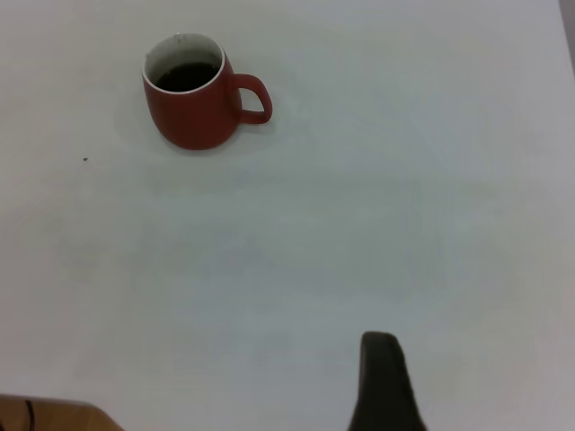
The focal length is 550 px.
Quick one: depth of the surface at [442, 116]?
60 centimetres or so.
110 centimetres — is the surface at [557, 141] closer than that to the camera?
yes
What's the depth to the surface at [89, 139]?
Roughly 59 centimetres from the viewpoint.
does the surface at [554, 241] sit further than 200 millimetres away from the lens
yes
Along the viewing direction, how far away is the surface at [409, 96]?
Roughly 61 centimetres from the viewpoint.
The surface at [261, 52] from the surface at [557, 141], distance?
Around 34 centimetres.
